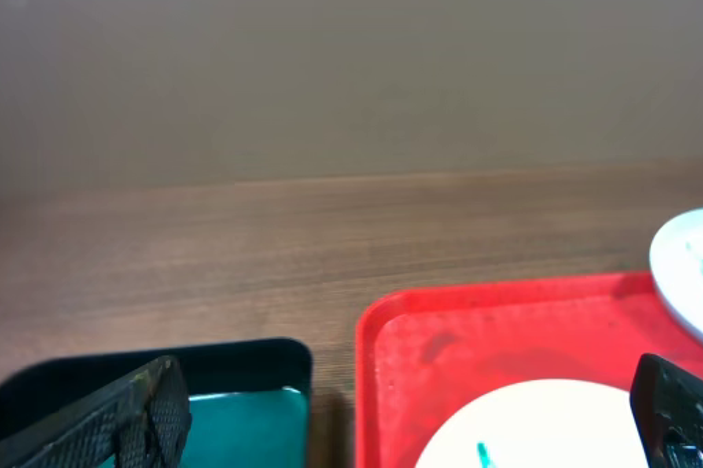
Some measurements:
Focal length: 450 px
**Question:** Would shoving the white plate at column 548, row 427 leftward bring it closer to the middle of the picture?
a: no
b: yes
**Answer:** b: yes

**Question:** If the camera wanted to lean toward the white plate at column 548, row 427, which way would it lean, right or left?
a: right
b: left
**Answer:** a: right

